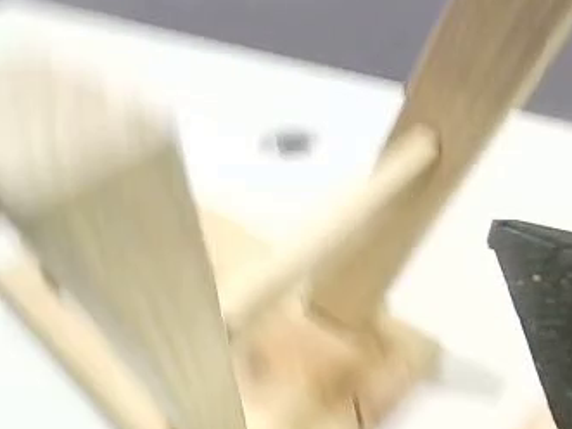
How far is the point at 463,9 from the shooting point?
174 millimetres

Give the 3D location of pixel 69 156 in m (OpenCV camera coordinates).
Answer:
(-0.035, -0.009, 0.081)

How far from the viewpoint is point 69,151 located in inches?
3.21

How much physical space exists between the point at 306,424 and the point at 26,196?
0.19 m

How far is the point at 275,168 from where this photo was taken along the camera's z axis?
1.333 ft

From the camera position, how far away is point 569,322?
3.17 inches

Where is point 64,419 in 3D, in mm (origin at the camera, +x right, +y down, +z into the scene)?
(-107, 99, 250)

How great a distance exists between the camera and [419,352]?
0.26 metres

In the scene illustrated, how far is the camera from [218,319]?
0.13 m

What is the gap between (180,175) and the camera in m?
0.09

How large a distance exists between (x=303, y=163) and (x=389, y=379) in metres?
0.20

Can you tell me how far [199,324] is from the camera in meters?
0.12

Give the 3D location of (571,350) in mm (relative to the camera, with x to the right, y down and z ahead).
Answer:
(41, 19, 80)

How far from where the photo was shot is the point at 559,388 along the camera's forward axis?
3.28 inches

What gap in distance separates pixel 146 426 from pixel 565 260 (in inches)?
8.35
